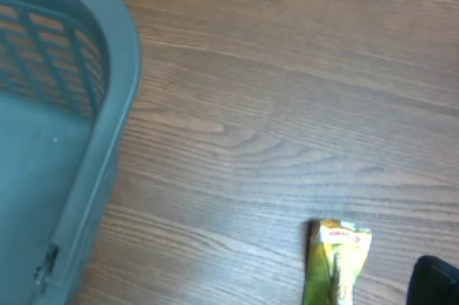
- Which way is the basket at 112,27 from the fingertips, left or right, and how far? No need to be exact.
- Left by 3cm.
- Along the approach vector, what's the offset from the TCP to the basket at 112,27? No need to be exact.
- 18cm.
